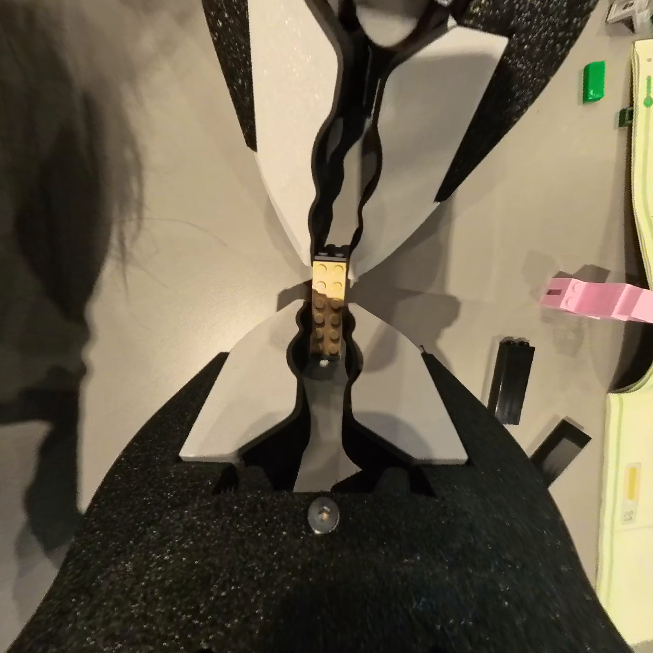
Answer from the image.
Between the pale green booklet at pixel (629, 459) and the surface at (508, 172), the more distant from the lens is the pale green booklet at pixel (629, 459).
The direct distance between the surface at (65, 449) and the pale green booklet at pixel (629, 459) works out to 35.3 centimeters.
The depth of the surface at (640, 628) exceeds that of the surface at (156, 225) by 6.0 centimeters.
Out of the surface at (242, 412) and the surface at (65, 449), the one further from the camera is the surface at (65, 449).
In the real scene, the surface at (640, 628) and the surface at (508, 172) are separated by 34.0 centimeters, point to point.
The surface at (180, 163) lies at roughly 13.9 centimeters from the camera.
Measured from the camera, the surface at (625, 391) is 15.9 centimeters away.
